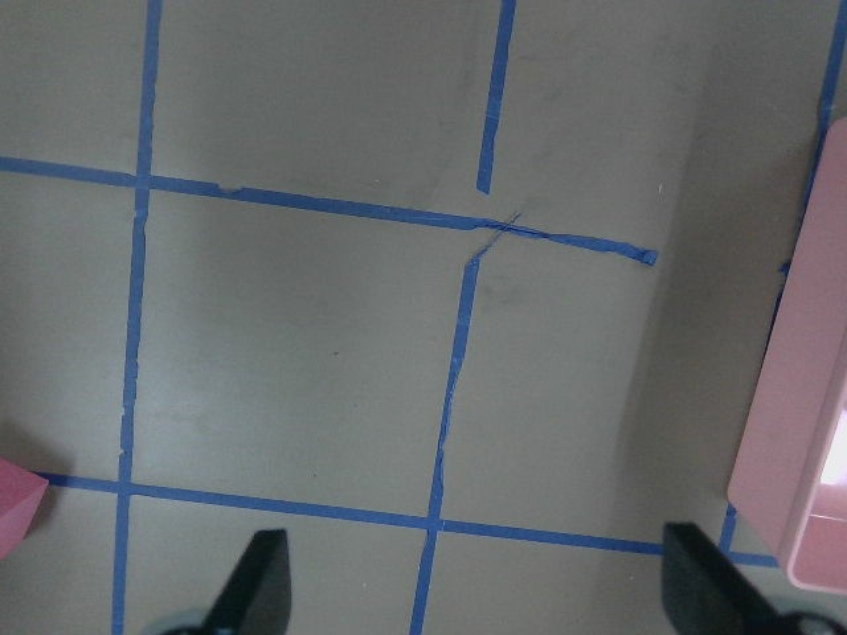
<question>How far across, left or right, is the pink cube near (21, 488) from the jaws? Answer in millimetres. Reply in plain English.</question>
<answer>311 mm left to line up with the pink cube near (21, 488).</answer>
<question>If the hand keeps moving straight where it points, how far until the fingertips are level with the pink cube near (21, 488)? Answer in millimetres. Tell me briefly.</question>
<answer>About 276 mm, forward only.</answer>
